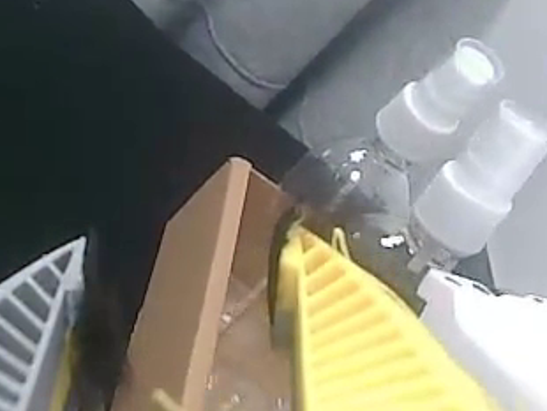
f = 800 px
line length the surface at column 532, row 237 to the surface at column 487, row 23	79.9 centimeters.
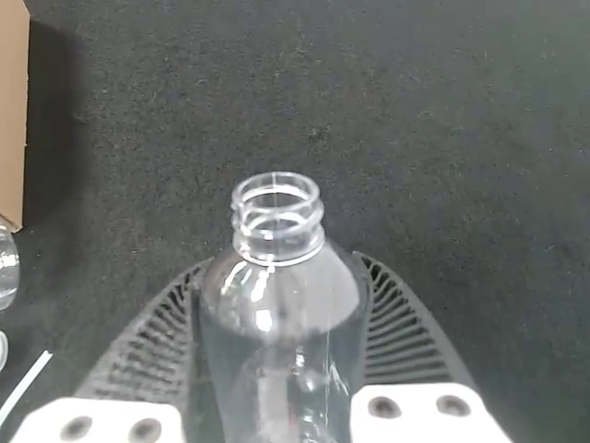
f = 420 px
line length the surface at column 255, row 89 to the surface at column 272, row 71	1.8 centimeters.
